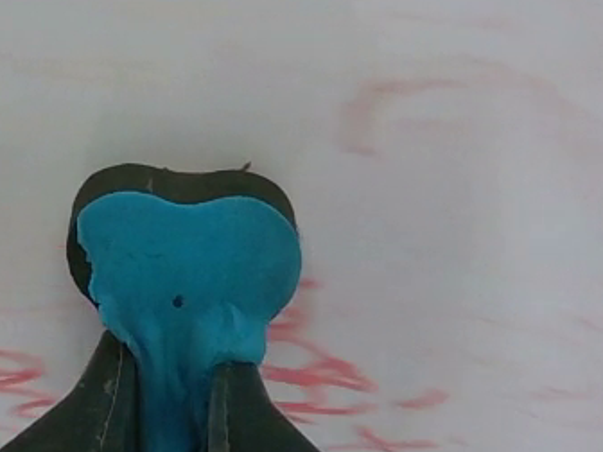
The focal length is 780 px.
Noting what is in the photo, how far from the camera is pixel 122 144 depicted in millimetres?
129

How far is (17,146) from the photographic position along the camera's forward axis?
0.424 feet

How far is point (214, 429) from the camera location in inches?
3.84

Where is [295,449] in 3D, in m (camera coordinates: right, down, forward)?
(-0.001, 0.026, 0.091)

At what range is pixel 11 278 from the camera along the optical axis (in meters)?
0.147

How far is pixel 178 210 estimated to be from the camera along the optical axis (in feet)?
0.386

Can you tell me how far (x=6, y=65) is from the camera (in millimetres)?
120

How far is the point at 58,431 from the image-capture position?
0.306 ft

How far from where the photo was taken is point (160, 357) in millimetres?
123

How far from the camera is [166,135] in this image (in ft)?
0.423
